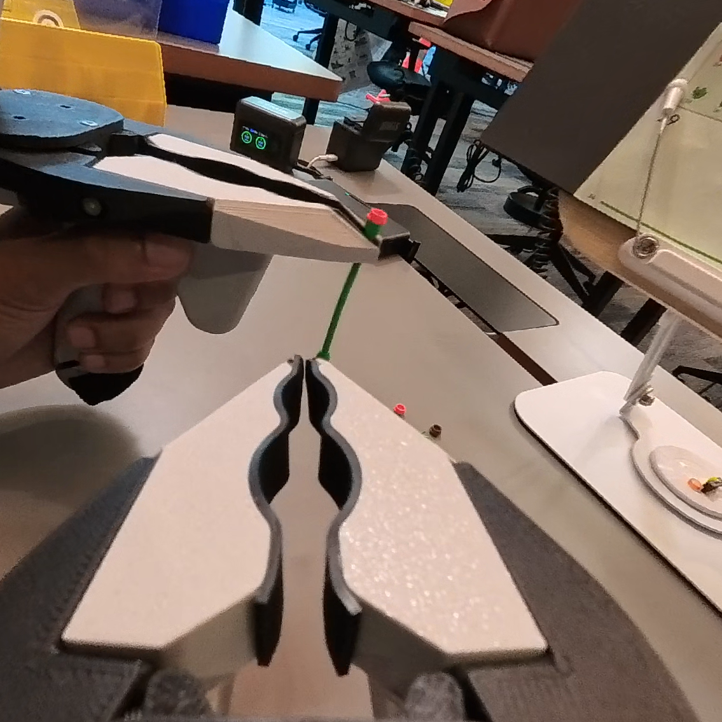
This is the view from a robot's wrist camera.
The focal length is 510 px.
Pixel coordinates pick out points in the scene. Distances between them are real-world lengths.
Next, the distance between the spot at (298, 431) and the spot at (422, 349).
Approx. 153 millimetres
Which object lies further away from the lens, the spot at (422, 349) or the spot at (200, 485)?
The spot at (422, 349)
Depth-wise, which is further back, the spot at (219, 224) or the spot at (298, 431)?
The spot at (298, 431)
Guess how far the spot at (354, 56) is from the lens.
Approx. 3404 millimetres
